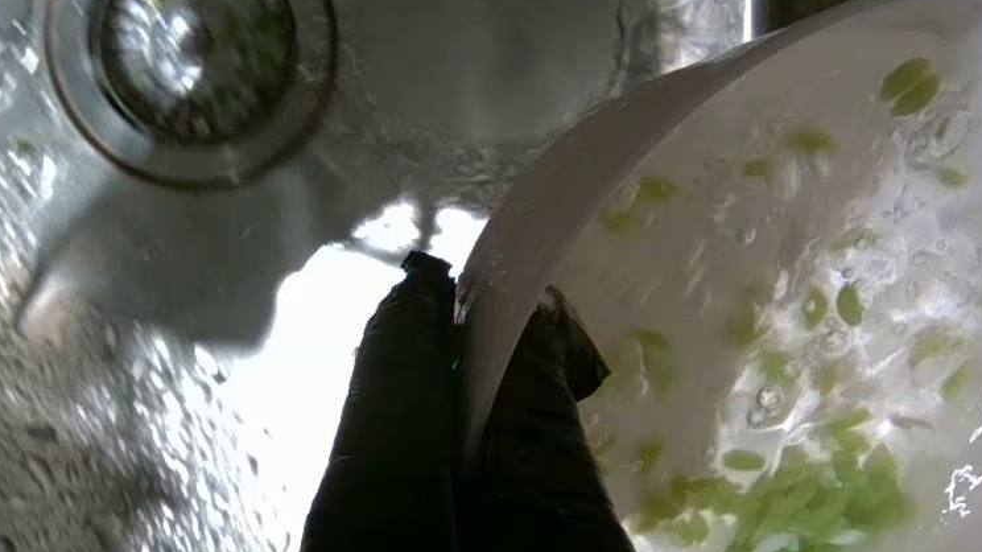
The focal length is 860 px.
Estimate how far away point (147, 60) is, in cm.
35.9
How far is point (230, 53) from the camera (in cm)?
36.2
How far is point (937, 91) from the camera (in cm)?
14.2
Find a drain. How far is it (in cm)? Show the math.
Pixel: (186, 9)
Edges: (45, 36), (334, 36)
Span in pixels = 334 - 45 = 289 px
Actual span ≈ 11.9 cm
Distance from the camera = focal length * actual span / span in pixels = 860 * 11.9 / 289 = 35.4 cm
